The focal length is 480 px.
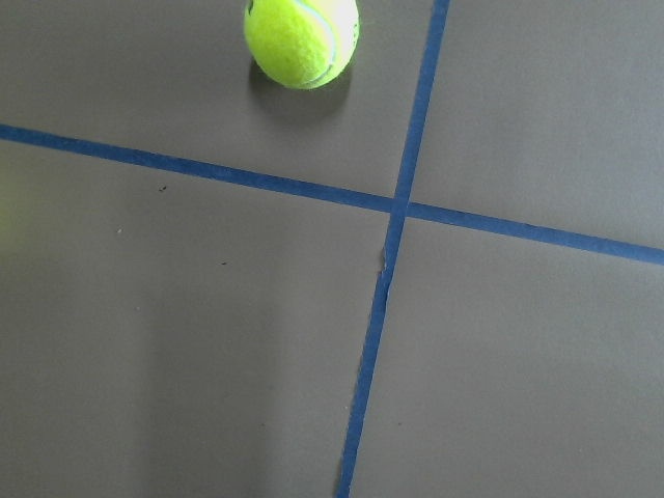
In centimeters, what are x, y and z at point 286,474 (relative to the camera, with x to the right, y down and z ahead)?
(-3.2, 16.2, 34.0)

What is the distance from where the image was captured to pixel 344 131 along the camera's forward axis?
1.061 ft

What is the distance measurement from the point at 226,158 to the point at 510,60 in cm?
20.2

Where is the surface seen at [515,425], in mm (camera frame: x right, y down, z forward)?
(128, 126, 336)

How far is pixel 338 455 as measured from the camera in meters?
0.34

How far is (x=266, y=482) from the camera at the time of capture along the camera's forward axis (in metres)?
0.34

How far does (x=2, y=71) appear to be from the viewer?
323 millimetres

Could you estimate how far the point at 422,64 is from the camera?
31.9cm

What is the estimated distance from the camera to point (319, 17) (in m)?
0.26

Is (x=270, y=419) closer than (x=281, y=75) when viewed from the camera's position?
No

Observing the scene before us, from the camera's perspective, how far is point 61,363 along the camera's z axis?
0.34m

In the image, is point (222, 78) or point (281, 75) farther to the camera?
point (222, 78)

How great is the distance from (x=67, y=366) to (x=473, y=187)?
1.013 ft

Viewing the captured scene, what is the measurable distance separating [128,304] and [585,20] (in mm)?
365

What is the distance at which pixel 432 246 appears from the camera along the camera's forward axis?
328 millimetres

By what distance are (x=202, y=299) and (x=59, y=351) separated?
108mm
